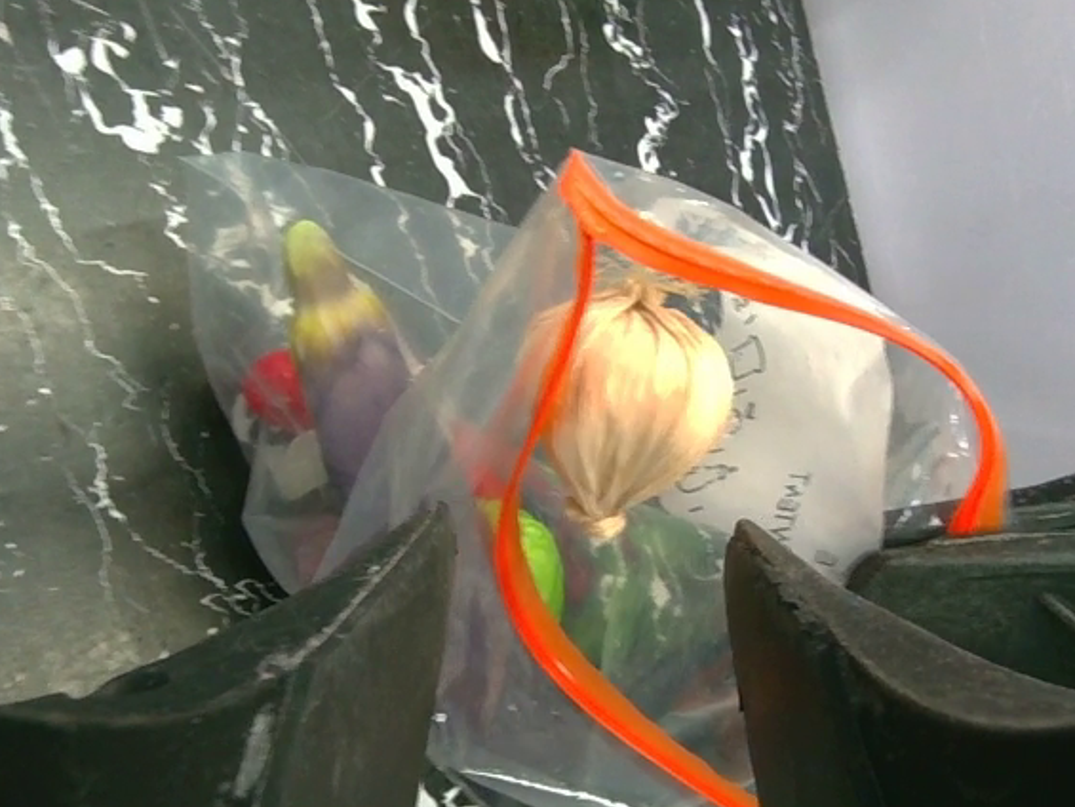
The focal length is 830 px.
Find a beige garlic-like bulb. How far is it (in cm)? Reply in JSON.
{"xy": [647, 391], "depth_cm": 15.1}
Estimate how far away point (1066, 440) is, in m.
0.670
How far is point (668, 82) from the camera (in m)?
0.510
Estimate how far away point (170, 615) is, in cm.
29.0
